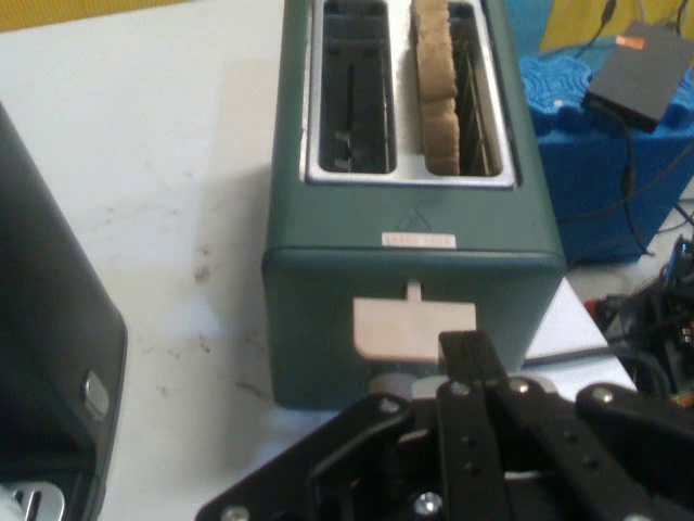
Can you measure the spot at (572,105) to the spot at (249,220), in inches? Answer in a sentence.
The distance from the spot at (572,105) to the spot at (249,220) is 23.1 inches.
What distance is the spot at (550,99) from the camera at, in inches? Answer in a sentence.
The distance from the camera to the spot at (550,99) is 35.5 inches.
What is the depth value of the spot at (300,229), in inches? Answer in a sentence.
Along the camera's viewing axis, the spot at (300,229) is 10.8 inches out.
